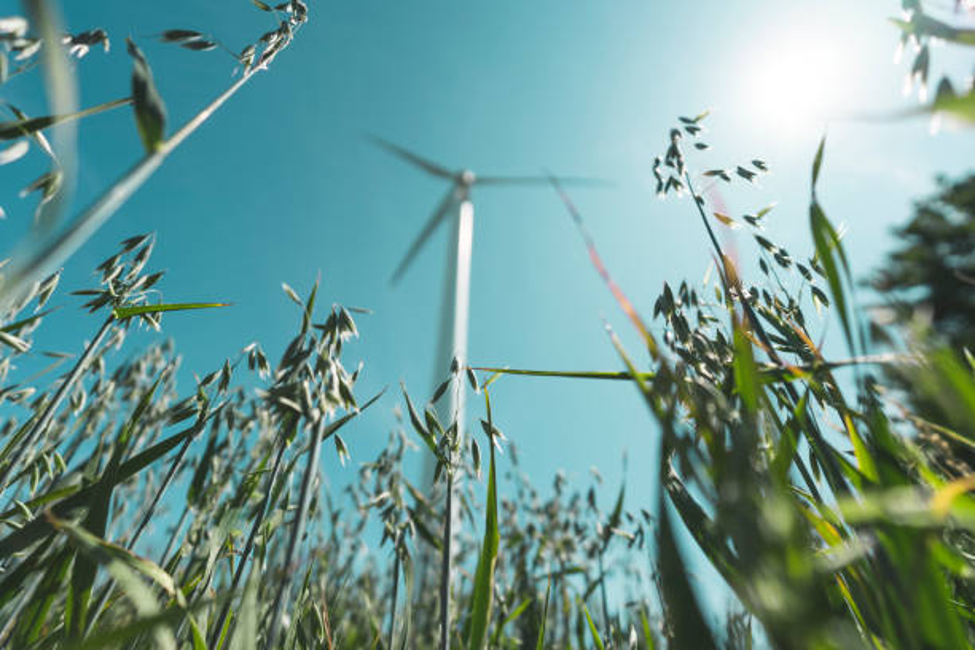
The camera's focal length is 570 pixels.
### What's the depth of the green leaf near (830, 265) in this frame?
0.469 meters

